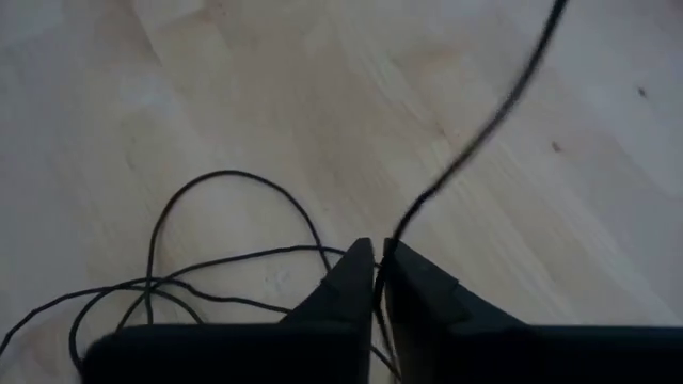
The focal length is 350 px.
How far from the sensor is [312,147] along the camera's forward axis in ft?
0.687

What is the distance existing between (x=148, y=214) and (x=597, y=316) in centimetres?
25.2

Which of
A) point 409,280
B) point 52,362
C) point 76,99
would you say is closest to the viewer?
point 409,280

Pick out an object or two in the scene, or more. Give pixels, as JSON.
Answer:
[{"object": "cord", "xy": [486, 133]}]

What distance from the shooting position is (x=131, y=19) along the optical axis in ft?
0.775

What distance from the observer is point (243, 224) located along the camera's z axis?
19.7 cm

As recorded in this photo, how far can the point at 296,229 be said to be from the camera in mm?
196

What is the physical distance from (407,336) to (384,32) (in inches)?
8.30

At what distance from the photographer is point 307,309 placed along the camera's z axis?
6.2 centimetres

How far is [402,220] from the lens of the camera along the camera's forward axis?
0.193 m

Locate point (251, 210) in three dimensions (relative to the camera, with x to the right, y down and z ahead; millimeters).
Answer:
(-53, 9, 199)

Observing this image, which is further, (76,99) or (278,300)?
(76,99)

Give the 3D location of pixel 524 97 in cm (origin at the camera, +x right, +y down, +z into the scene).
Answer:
(11.5, -6.1, 21.9)

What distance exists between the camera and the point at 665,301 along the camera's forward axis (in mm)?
182

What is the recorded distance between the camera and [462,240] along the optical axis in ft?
0.632

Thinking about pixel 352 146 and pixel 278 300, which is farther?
pixel 352 146

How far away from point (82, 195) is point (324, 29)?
183 millimetres

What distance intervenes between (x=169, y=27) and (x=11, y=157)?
0.126 m
